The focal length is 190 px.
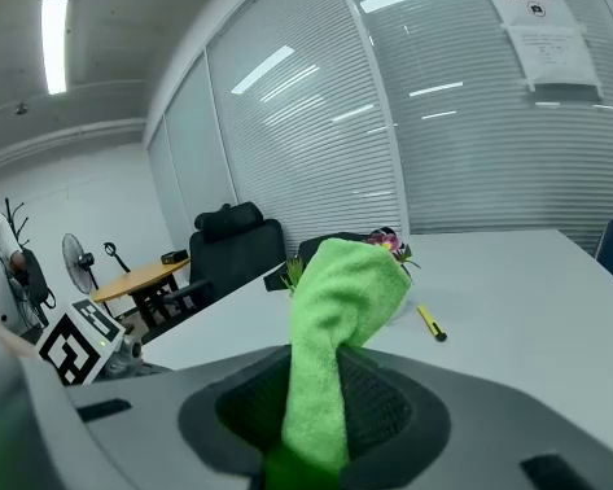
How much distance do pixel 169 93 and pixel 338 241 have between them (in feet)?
8.41

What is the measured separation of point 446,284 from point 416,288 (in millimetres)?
67

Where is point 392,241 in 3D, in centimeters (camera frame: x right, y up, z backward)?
(13.1, 0.5, -28.3)

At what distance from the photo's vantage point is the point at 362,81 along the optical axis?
0.64m

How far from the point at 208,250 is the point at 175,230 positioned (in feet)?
6.28

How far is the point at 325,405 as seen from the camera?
8.6cm

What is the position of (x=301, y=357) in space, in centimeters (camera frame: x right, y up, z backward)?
(-0.3, -5.9, -9.4)

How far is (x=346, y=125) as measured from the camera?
748 millimetres

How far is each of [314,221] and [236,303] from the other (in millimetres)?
624

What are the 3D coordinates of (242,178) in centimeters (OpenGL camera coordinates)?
(-42.7, 44.7, -125.5)

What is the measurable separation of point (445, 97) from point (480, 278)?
0.63m

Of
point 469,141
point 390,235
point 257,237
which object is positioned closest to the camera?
point 390,235

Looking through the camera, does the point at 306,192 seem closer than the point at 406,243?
No

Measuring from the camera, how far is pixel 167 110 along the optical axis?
5.532 ft

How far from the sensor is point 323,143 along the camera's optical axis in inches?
33.06

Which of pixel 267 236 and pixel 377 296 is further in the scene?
pixel 267 236

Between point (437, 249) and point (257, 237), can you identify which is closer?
point (437, 249)

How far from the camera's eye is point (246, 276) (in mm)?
1038

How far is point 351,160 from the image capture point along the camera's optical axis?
792mm

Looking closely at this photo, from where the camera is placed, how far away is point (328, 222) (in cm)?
96.9

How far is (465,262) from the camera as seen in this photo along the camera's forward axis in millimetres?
408

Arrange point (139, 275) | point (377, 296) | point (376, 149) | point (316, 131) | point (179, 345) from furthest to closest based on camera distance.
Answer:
point (139, 275), point (316, 131), point (376, 149), point (179, 345), point (377, 296)

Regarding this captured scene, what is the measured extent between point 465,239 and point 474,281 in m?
0.29
